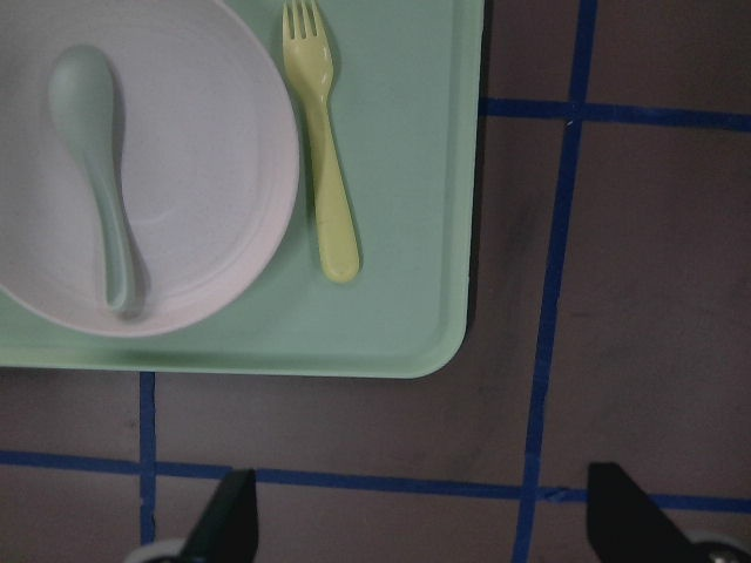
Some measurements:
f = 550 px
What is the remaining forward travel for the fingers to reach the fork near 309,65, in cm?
About 14.9 centimeters
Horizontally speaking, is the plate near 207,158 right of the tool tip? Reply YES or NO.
NO
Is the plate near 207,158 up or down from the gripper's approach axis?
Up
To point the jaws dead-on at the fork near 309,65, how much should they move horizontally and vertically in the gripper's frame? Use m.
Left 0.050 meters; up 0.161 meters
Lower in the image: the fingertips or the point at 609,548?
The point at 609,548
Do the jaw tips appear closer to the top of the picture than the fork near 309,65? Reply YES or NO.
NO
